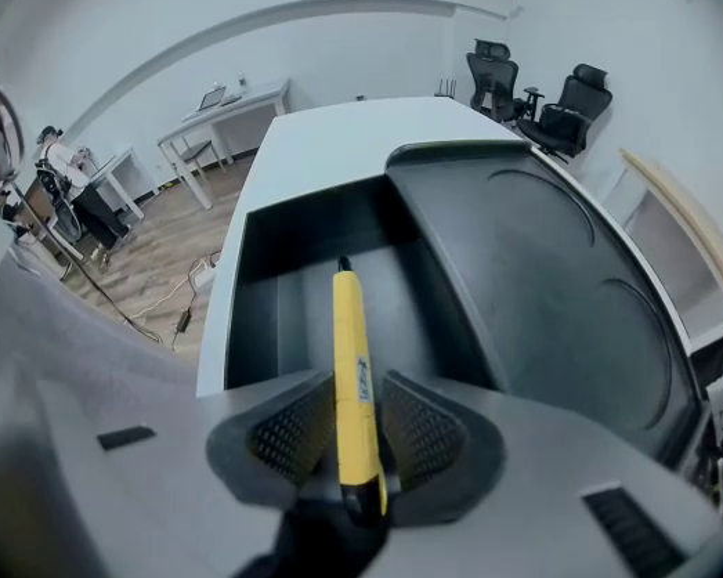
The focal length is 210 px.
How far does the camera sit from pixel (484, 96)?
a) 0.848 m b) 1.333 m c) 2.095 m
b)
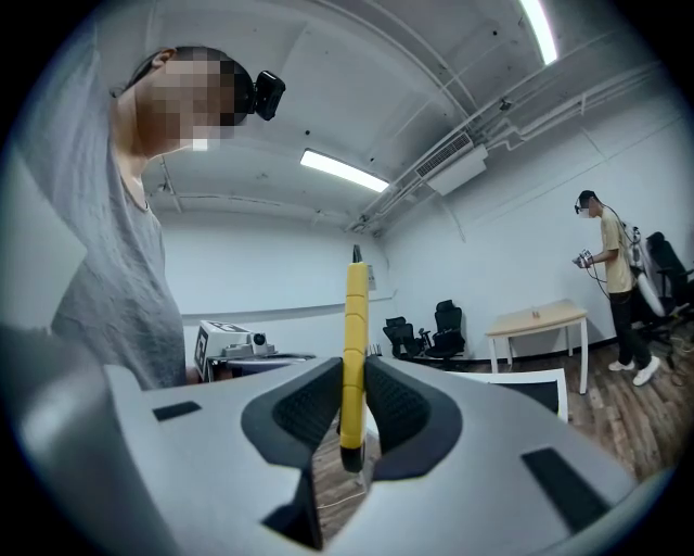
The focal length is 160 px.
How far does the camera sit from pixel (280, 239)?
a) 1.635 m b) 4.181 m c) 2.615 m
c)
